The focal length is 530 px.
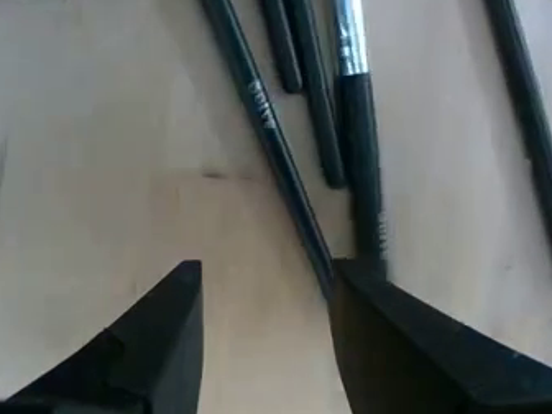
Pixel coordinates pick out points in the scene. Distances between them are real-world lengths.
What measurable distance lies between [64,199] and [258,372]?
0.062 m

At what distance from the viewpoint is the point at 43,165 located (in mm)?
112

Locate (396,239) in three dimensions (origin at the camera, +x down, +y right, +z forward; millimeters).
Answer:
(8, 30, 140)

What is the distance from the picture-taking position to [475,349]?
7.2 centimetres

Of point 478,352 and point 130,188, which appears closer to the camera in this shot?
point 478,352

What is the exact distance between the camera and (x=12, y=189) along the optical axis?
4.34 inches

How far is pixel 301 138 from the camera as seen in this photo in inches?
5.11

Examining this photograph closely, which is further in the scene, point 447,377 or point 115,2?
point 115,2

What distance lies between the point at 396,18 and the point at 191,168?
6.4cm

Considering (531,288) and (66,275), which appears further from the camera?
(531,288)

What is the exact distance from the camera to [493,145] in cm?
14.7

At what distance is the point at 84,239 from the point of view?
0.116 meters

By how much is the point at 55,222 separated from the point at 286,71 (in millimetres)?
63

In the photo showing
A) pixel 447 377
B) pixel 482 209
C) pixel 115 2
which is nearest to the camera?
pixel 447 377

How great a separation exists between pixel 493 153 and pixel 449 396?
9.7 centimetres

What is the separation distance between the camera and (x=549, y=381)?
0.064 metres

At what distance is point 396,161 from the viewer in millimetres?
138

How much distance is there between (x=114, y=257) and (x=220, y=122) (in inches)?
1.55

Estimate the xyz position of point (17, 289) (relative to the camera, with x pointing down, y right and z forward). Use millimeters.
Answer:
(18, -57, 112)

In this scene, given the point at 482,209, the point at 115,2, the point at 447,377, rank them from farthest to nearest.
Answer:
the point at 482,209
the point at 115,2
the point at 447,377

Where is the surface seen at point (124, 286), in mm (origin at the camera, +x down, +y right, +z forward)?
(18, -35, 120)

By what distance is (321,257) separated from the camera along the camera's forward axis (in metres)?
0.132
